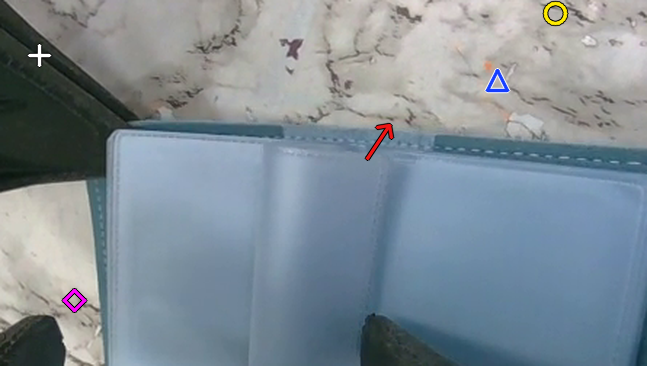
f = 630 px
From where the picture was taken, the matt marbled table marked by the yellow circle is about 146 millimeters away.
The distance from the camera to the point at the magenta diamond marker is 215 millimeters.
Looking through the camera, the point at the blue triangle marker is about 151 millimeters away.
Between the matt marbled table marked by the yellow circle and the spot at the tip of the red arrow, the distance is 42 millimeters.
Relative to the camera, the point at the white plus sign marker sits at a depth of 156 millimeters.
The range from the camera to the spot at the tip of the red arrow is 162 millimeters.
